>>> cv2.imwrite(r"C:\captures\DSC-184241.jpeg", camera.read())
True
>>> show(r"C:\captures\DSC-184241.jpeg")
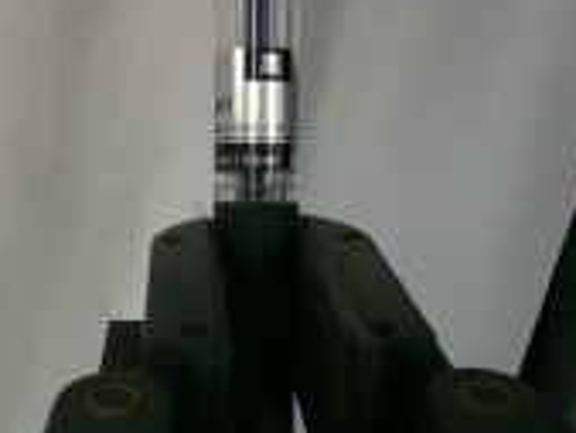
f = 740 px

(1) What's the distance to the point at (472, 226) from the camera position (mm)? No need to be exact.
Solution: roughly 171 millimeters
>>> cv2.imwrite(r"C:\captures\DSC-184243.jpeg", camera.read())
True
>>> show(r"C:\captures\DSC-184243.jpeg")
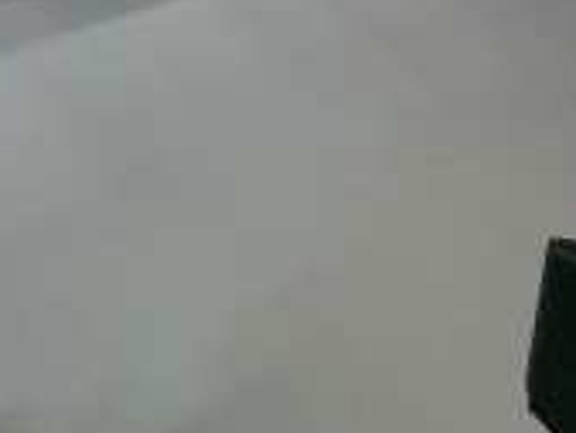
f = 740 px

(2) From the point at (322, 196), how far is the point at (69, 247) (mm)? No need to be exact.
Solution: roughly 73 millimeters
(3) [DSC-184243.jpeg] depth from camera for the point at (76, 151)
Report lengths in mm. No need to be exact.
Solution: roughly 195 millimeters
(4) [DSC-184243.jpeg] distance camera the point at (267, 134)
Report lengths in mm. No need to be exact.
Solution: roughly 223 millimeters
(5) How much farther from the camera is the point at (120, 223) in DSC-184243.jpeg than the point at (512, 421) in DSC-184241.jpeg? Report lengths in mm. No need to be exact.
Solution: 120 millimeters
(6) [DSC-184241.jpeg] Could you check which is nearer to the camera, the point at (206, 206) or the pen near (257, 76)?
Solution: the pen near (257, 76)
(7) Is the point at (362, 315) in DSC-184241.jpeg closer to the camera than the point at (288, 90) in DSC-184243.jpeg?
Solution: yes
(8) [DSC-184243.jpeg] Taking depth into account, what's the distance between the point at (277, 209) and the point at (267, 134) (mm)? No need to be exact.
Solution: roughly 30 millimeters
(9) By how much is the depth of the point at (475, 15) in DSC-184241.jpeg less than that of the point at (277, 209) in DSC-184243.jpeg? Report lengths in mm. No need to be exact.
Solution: 32 millimeters
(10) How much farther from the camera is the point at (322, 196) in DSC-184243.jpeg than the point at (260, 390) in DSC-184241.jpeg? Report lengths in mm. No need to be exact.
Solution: 122 millimeters
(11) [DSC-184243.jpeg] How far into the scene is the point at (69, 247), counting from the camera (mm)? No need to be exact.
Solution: roughly 175 millimeters
